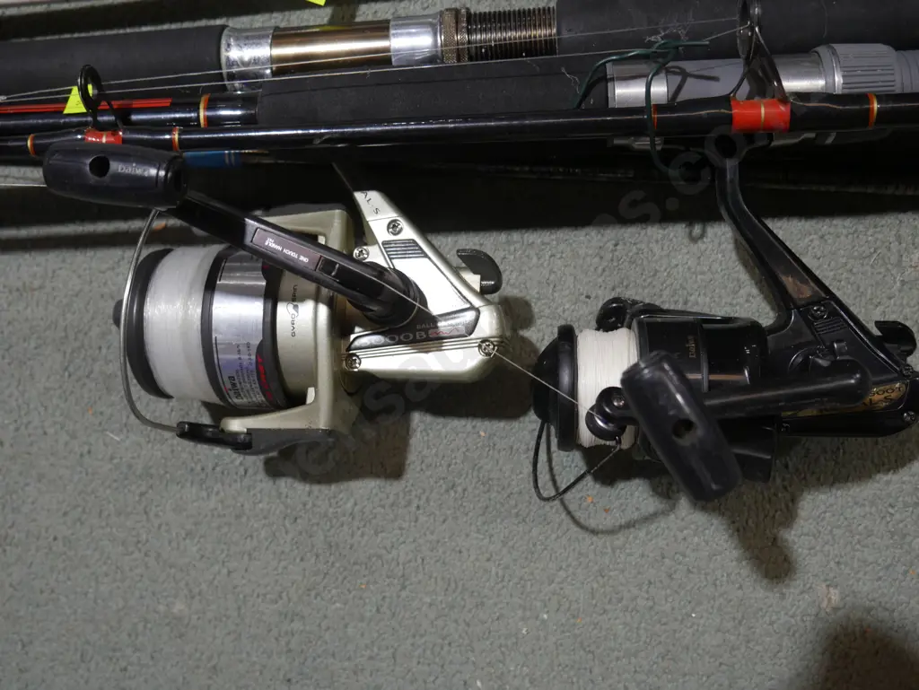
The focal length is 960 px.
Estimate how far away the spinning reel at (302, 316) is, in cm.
36.3
